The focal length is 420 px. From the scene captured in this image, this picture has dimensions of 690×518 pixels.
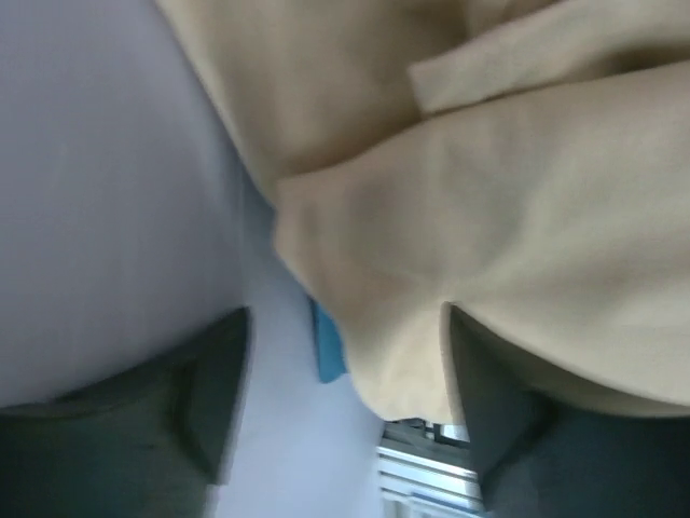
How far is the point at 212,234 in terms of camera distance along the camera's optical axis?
12.3 centimetres

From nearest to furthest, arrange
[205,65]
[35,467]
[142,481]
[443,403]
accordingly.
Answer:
[35,467]
[142,481]
[205,65]
[443,403]

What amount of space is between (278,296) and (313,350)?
5.5 cm

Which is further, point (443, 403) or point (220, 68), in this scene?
point (443, 403)

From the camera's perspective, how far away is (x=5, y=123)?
6.8 centimetres

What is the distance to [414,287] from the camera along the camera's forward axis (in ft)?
0.439

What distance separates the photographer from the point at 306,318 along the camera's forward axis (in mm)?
199

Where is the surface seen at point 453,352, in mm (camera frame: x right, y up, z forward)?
(33, -30, 138)

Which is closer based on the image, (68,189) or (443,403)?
(68,189)

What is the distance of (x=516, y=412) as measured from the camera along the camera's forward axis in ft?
0.280

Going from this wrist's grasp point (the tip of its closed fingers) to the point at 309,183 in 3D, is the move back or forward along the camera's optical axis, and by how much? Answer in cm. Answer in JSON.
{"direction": "back", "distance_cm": 2.5}

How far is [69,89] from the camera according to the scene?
7.7cm

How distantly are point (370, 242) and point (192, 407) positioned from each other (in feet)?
0.215

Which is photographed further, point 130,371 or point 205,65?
point 205,65

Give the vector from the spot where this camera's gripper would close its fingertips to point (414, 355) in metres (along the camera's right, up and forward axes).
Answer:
(0.026, -0.017, 0.011)

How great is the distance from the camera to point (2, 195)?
2.72 inches

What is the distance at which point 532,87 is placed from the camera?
0.103 meters

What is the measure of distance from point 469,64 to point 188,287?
0.298 feet

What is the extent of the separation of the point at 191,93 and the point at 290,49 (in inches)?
1.17

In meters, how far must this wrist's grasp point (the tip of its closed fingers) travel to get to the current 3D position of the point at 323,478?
0.157

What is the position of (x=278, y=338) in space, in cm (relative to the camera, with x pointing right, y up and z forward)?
(-3.0, -3.2, 17.3)

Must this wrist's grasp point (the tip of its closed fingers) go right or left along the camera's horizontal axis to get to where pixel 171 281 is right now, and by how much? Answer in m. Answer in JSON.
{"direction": "left", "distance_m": 0.045}

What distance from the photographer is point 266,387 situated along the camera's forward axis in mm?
170

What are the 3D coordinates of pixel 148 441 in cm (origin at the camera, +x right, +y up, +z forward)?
(-3.6, -3.2, 7.4)

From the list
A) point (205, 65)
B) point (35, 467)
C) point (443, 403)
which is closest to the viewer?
point (35, 467)

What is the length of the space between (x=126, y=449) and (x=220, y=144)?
0.273 feet

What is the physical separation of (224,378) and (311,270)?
41 mm
